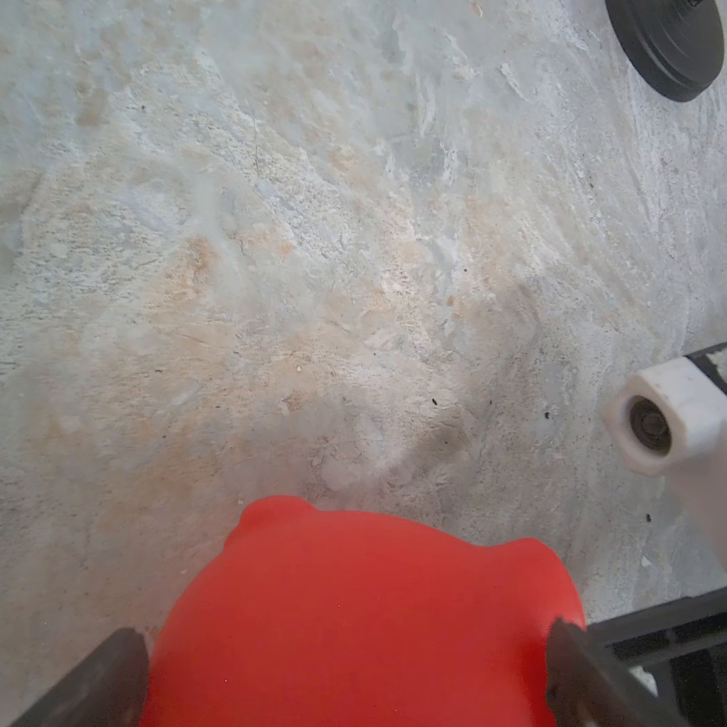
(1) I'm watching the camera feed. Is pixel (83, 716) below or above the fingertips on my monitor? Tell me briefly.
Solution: Pixel (83, 716) appears below the fingertips in the photo.
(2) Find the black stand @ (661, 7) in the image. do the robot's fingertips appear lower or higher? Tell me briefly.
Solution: The robot's fingertips are lower in the image.
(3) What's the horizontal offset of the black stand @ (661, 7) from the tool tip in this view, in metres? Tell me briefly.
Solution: Best guess: 0.22 meters right.
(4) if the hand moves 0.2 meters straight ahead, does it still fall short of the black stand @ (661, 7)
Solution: yes
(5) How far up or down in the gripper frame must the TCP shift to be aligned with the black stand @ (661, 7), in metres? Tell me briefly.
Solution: Nudge it 0.16 meters up.
